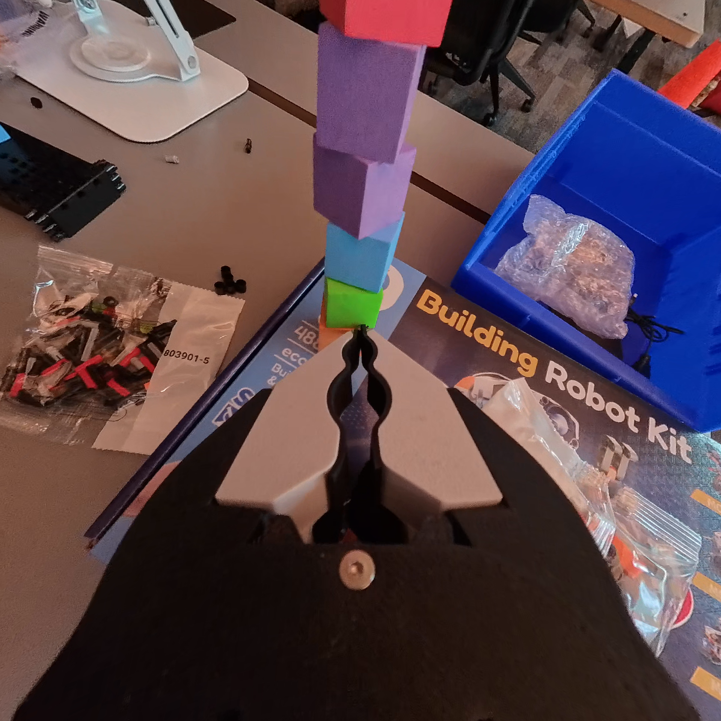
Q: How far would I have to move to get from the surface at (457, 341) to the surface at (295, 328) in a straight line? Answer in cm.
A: 10.3 centimeters
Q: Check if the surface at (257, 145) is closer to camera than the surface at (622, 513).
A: No
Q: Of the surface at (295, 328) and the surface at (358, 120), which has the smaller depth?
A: The surface at (358, 120)
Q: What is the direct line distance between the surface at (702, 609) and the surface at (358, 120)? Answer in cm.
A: 27.0 centimeters
